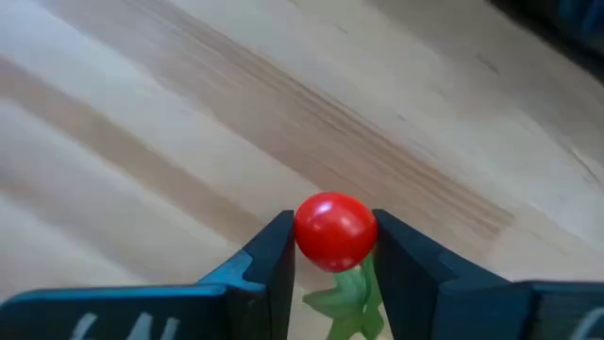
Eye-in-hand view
The physical width of the small red tomato @ (334, 221) comes out to 2.5 centimetres.
